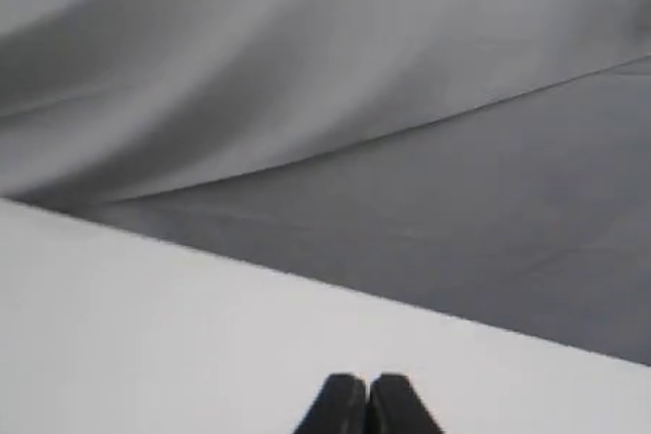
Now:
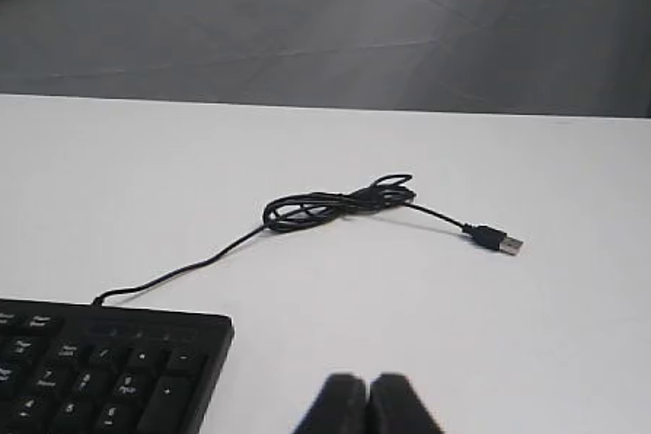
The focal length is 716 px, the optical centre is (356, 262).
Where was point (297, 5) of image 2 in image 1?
[606, 204]
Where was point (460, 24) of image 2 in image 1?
out of view
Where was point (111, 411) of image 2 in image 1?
out of view
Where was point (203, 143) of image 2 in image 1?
[510, 395]
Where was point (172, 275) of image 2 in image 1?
out of view
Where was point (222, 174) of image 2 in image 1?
out of view
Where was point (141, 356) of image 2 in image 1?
out of view
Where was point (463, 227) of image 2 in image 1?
out of view
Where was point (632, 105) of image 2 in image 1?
out of view
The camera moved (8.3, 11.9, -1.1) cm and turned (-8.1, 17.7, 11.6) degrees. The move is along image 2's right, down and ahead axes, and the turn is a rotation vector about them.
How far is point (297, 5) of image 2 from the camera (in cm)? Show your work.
In image 1: (606, 204)
Lens distortion: small
Corrected for the turn = (606, 204) rotated by (8.1, -17.7, -11.6) degrees = (353, 80)
Shift in y = 80 - 5 = 75 px
Pixels from centre = 80 - 262 = -182 px
Depth = (focal length × move down - pixels from centre × move ahead) / shift = (716 × 11.9 - (-182) × (-1.1)) / 75 = (8520.4 - 200.2) / 75 = 8320.2 / 75 = 110.9 cm
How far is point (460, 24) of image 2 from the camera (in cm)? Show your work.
In image 1: out of view, so can't triangulate
Depth ≈ 111.3 cm
